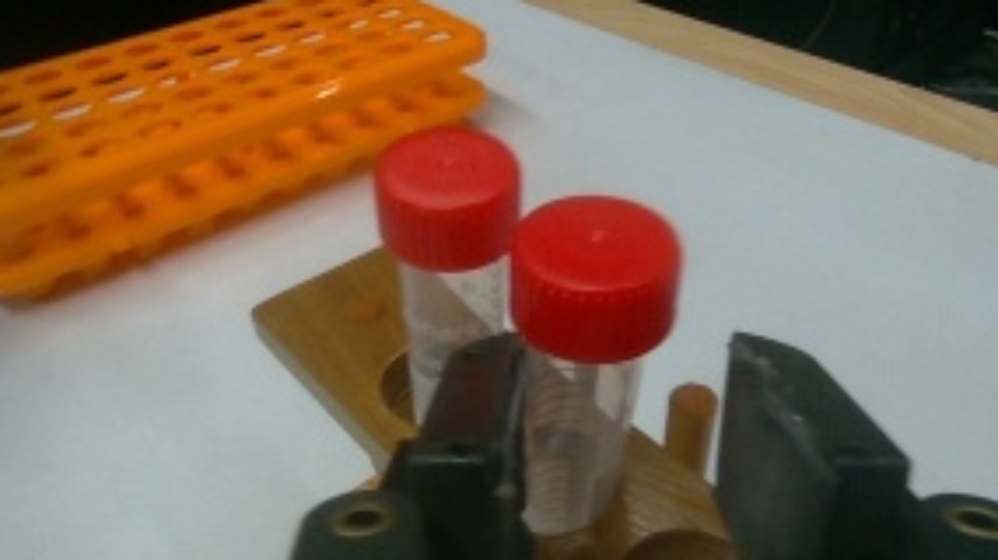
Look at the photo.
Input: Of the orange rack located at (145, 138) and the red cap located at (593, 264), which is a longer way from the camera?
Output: It would be the orange rack.
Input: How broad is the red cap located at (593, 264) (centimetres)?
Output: I'd say 1.6 centimetres.
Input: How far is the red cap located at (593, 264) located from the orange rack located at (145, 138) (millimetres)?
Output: Somewhere around 292 millimetres.
